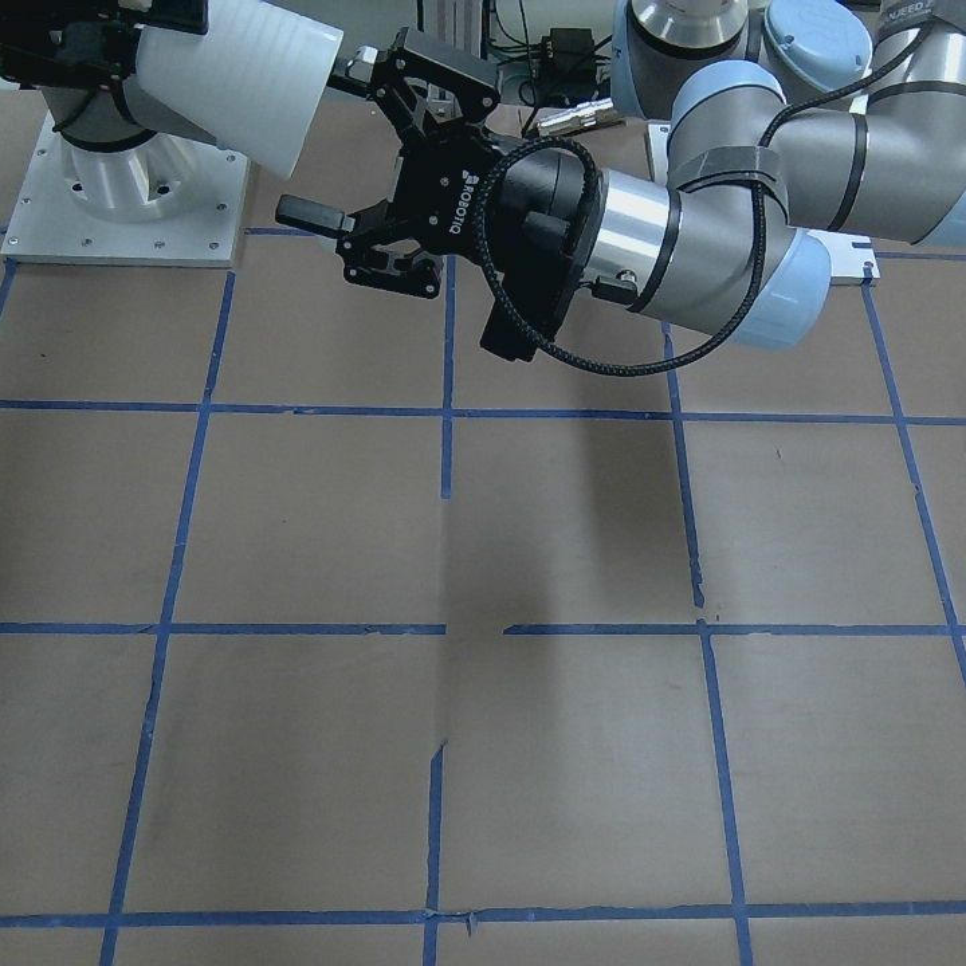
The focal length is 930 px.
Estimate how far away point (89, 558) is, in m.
0.869
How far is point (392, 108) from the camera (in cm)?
49.5
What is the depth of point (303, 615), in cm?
85.5
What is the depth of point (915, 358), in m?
1.033
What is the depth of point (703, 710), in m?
0.827
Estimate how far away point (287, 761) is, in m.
0.790
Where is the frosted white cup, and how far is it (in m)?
(251, 83), 0.448 m
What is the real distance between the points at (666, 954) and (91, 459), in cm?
68.8
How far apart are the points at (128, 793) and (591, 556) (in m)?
0.452
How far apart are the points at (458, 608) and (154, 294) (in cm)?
50.5
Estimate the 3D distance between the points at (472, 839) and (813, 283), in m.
0.506
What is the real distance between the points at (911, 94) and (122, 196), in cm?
82.8
